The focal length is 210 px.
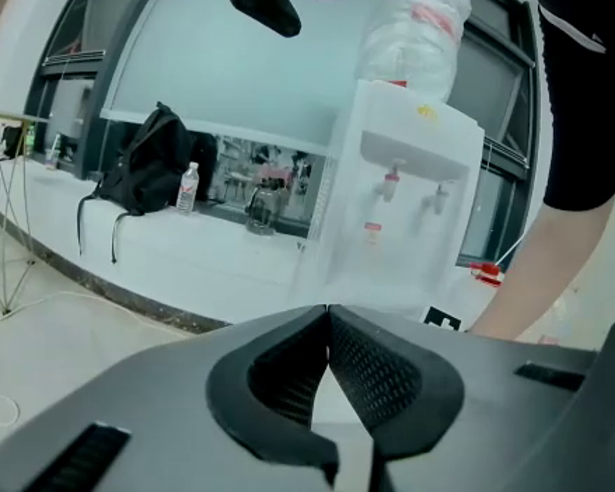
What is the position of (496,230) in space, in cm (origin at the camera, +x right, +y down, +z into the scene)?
(138.4, -5.4, 121.6)

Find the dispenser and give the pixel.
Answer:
(402, 185)

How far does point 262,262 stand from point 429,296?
559 mm

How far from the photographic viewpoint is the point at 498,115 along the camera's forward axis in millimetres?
910

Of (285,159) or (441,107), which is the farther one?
(285,159)

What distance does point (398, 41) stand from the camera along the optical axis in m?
0.306

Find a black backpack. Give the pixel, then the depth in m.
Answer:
[150,163], 0.782 m

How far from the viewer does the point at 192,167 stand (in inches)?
33.23

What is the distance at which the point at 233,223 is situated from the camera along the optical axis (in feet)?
3.128

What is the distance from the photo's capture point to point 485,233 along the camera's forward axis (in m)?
1.259

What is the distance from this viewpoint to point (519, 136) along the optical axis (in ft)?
3.054

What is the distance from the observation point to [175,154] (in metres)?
0.798

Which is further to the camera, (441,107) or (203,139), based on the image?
(203,139)

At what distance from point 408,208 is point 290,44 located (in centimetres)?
104.8

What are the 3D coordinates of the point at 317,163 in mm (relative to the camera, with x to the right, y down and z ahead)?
(47, -425, 1027)

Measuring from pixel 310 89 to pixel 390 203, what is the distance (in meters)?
0.854

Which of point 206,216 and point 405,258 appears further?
point 206,216

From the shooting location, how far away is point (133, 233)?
68.5 centimetres

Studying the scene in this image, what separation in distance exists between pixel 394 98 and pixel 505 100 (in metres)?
1.495
